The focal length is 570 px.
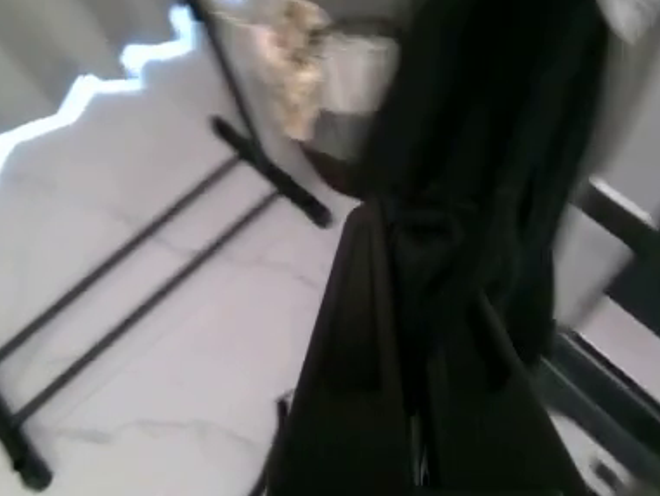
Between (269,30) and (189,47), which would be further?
(189,47)

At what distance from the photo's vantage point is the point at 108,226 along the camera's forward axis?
4.112 feet

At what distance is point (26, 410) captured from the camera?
1.07 m

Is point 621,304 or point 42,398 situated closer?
point 621,304

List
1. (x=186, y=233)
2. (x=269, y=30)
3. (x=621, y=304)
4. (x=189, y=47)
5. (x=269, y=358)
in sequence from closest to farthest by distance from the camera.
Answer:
(x=621, y=304), (x=269, y=30), (x=269, y=358), (x=186, y=233), (x=189, y=47)

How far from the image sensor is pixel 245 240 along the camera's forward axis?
1190 mm

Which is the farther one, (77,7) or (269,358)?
(77,7)

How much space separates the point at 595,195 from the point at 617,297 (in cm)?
57.3

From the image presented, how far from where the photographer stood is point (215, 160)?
1302 mm

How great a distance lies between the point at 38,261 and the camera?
4.044 ft

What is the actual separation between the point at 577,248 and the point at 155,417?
0.86 meters

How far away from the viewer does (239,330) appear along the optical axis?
1.10m

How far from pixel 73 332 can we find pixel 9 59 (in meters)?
0.64

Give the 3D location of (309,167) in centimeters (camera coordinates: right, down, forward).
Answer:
(-4.4, -18.0, 125.0)

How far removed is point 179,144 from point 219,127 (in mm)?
109

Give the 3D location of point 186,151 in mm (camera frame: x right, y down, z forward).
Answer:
(-337, -227, 1324)

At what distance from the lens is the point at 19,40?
1.26 metres

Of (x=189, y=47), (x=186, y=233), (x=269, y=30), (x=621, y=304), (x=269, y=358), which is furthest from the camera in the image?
(x=189, y=47)

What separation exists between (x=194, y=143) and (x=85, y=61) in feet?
1.21

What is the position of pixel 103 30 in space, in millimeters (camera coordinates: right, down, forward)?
(-553, -532, 1361)

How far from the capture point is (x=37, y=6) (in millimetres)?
1249

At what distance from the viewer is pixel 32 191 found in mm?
1327

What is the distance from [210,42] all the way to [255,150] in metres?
0.29
